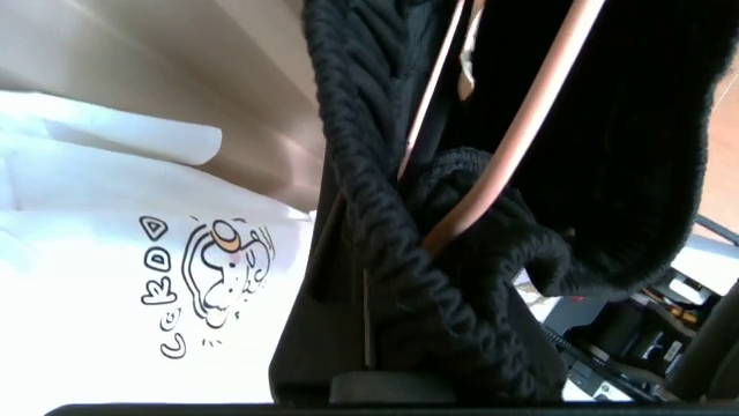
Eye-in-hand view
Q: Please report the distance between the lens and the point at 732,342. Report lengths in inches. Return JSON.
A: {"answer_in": 14.2}
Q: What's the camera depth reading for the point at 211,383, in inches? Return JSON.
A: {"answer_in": 16.7}
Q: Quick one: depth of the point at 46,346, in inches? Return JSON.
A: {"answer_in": 11.5}
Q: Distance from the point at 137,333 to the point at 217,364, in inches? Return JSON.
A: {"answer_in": 4.6}
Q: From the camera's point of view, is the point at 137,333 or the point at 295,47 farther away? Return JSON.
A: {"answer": "point at 295,47"}
